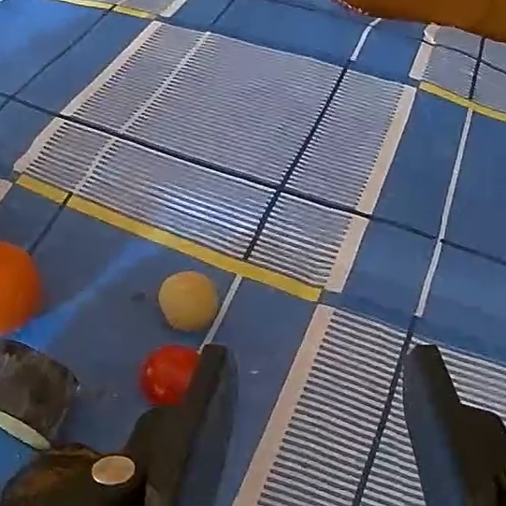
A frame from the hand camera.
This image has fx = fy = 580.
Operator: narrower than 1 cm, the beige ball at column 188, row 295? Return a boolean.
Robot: false
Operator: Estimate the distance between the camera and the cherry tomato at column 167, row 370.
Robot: ~19.6 cm
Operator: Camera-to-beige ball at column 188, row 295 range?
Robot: ~22.1 cm
